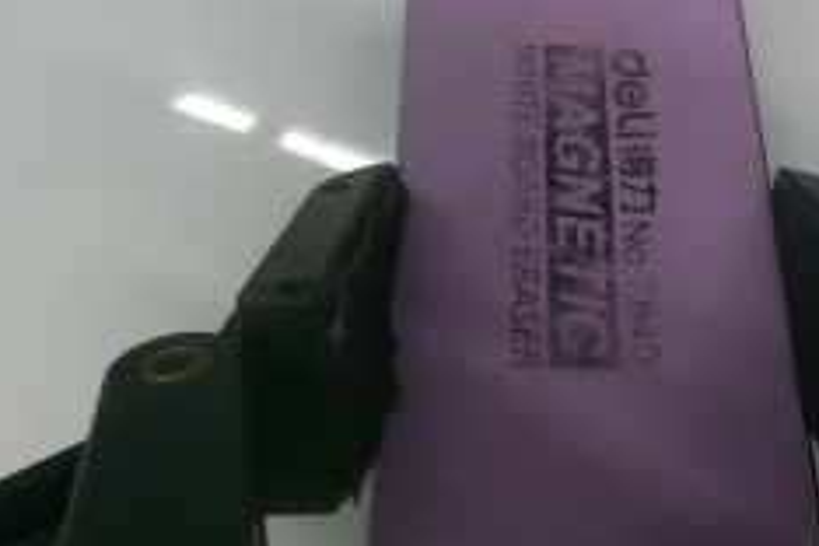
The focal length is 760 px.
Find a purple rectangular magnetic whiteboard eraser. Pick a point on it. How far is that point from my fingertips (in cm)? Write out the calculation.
Where the fingertips would meet: at (566, 232), depth ≈ 11.2 cm
Purple rectangular magnetic whiteboard eraser: at (593, 474), depth ≈ 8.2 cm
Forward = object depth - fingertip depth = 8.2 - 11.2 = -3.0 cm
Right of the fingertips ≈ 0.1 cm
Down from the fingertips ≈ 2.4 cm
Straight-line distance = sqrt(forward^2 + right^2 + down^2) = sqrt((-3.0)^2 + 0.1^2 + 2.4^2) = 3.8 cm
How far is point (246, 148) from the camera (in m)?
0.135
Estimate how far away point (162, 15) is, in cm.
14.8
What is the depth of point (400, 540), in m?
0.080
